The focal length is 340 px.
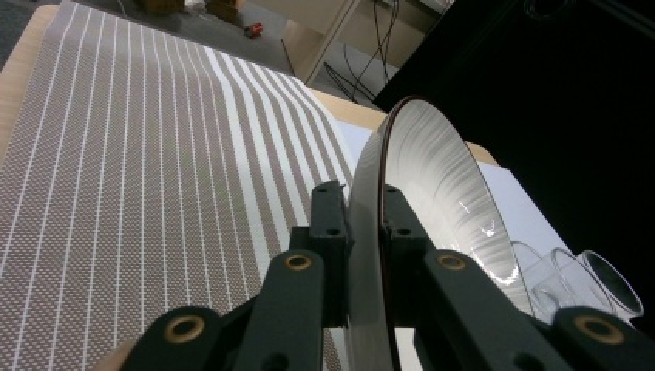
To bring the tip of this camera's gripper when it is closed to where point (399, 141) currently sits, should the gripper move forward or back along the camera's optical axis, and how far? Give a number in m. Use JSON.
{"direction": "forward", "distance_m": 0.052}

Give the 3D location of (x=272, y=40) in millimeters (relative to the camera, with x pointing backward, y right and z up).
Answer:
(-2125, -343, 923)

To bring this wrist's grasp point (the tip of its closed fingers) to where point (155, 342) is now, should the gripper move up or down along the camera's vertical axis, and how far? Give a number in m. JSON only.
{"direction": "down", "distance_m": 0.017}

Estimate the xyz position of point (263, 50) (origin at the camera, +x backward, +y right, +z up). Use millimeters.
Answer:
(-1994, -377, 811)

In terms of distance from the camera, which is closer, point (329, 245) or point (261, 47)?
point (329, 245)

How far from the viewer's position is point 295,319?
0.055 metres

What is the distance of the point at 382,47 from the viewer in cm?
178.3

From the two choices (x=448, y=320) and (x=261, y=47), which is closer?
(x=448, y=320)

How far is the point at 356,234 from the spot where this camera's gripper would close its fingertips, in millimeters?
28

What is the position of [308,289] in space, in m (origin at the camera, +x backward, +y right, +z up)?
(-0.063, -0.003, -0.019)

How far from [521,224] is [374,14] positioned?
4.717 ft

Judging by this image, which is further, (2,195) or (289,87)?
(289,87)

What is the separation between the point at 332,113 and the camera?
497mm

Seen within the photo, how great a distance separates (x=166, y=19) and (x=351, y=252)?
1958mm

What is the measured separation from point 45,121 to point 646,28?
4.966 ft

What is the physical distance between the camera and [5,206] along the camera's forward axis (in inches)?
7.53

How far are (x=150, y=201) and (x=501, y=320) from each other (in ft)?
0.783

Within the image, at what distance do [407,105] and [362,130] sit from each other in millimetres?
312

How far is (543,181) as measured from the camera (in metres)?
1.239

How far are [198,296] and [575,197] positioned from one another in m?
1.321

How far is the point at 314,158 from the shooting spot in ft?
1.208

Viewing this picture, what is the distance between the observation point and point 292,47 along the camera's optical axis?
2044mm

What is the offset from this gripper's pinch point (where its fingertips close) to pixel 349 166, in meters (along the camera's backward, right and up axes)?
(-0.279, 0.018, 0.031)

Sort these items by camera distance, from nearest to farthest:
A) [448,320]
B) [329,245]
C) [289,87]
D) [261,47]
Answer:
[448,320]
[329,245]
[289,87]
[261,47]

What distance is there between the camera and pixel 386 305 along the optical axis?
7.0 centimetres

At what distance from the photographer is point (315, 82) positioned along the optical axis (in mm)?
2035

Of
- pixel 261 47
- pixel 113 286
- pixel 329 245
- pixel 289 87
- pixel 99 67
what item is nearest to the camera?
pixel 329 245
